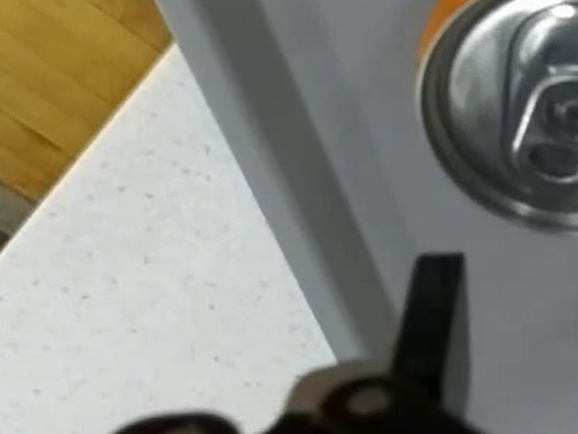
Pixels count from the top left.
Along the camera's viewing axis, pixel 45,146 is 157.5 cm out.
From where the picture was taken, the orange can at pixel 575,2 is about 16.3 cm away.
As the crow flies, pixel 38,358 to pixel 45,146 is 117.8 cm.
